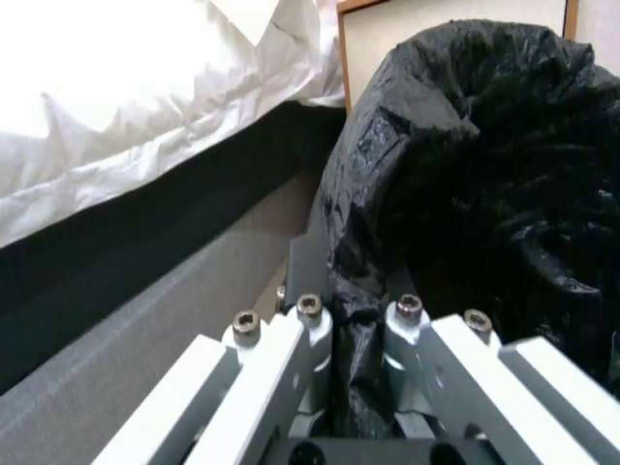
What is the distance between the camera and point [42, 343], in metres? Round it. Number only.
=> 0.38
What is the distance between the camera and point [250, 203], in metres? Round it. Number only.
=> 0.65
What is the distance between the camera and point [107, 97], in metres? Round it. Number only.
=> 0.36
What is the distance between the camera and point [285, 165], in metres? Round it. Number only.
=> 0.72
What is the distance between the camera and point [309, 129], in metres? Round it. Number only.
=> 0.76
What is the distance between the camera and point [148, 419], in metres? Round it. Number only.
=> 0.07
